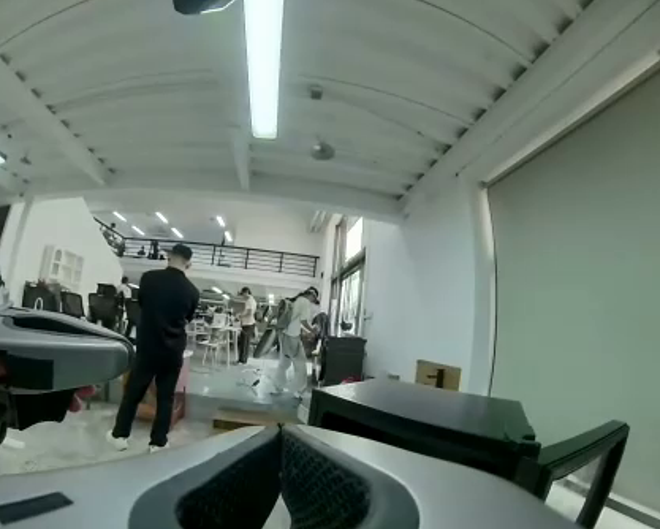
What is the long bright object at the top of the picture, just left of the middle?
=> It is a long ceiling light that is switched on.
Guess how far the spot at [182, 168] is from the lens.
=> 247cm
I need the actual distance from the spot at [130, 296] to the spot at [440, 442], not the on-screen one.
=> 376cm
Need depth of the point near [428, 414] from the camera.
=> 35cm
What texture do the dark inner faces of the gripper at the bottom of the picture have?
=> They have a textured, mesh-like pattern.
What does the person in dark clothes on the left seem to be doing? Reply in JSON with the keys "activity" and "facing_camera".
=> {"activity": "standing", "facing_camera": false}
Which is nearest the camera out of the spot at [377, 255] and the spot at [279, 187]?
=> the spot at [279, 187]
